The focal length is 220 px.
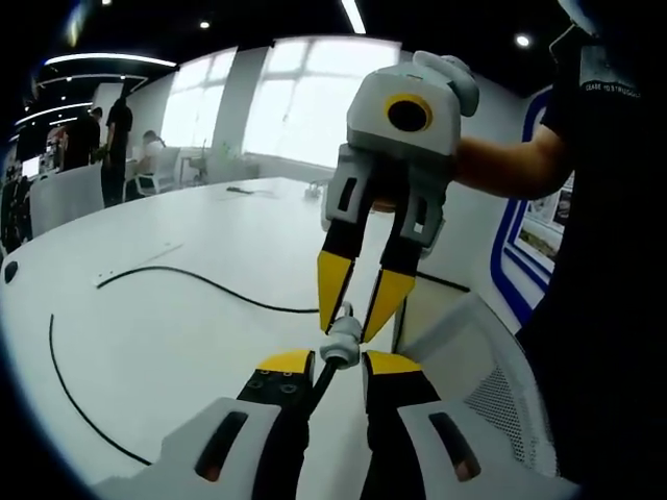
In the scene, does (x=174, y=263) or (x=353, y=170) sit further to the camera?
(x=174, y=263)

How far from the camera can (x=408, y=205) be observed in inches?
5.55

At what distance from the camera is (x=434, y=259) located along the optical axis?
2414 millimetres

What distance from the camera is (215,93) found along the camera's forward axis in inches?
98.80

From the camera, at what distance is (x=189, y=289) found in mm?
366

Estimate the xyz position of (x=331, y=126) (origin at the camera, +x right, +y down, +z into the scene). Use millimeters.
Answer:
(-62, -1478, 2278)

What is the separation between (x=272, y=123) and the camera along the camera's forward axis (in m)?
2.467

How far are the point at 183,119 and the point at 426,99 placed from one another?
15.325 feet

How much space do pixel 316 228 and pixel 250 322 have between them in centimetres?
57.7

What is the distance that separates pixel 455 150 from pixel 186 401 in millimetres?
369

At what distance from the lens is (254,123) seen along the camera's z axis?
8.308 ft

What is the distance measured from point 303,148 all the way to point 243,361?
8.674ft

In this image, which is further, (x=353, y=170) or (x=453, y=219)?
(x=453, y=219)

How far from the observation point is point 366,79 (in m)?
0.097

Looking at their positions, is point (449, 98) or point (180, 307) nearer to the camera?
point (449, 98)

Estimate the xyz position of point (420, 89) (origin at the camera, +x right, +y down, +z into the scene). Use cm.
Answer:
(4.6, -9.0, 9.0)

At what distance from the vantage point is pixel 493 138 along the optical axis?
5.488 feet

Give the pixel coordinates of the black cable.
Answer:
(321, 380)
